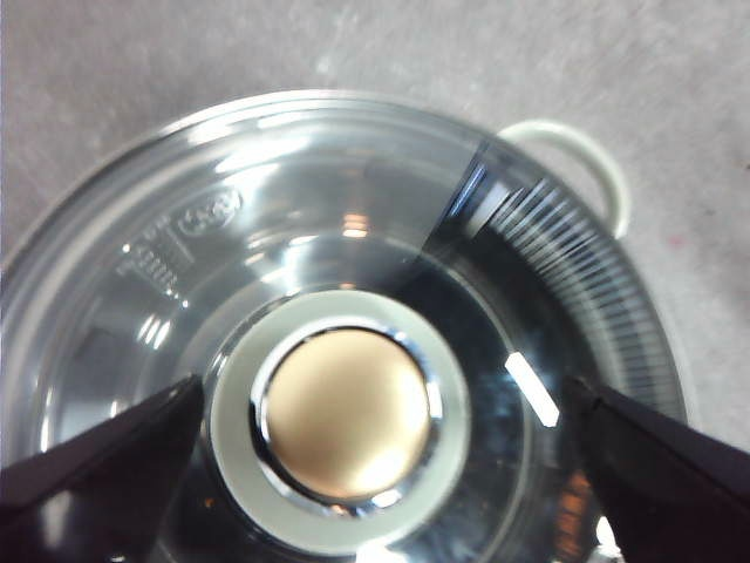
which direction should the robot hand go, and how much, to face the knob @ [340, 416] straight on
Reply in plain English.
Before approaching the knob @ [340, 416], the arm must first move 1.0 cm left and 0.4 cm down.
